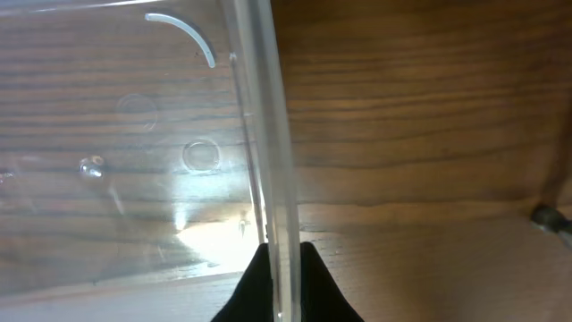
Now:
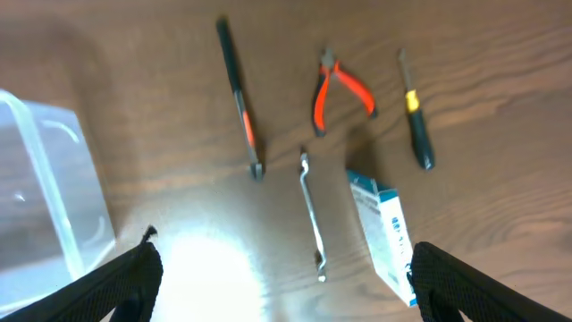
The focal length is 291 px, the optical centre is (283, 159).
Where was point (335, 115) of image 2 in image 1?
out of view
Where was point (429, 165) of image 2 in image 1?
out of view
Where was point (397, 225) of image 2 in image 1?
out of view
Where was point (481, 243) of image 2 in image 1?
out of view
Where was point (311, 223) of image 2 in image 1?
out of view
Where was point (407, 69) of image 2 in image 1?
out of view
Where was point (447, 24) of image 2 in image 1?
out of view
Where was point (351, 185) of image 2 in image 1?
out of view
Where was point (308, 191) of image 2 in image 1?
out of view
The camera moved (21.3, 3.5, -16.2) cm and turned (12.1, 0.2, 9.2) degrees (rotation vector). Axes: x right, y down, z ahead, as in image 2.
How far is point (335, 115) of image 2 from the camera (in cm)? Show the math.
Match in image 1: out of view, so can't triangulate
Depth by eye ≈ 35.2 cm
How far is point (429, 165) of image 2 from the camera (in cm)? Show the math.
Match in image 1: out of view, so can't triangulate
Depth by eye ≈ 35.4 cm
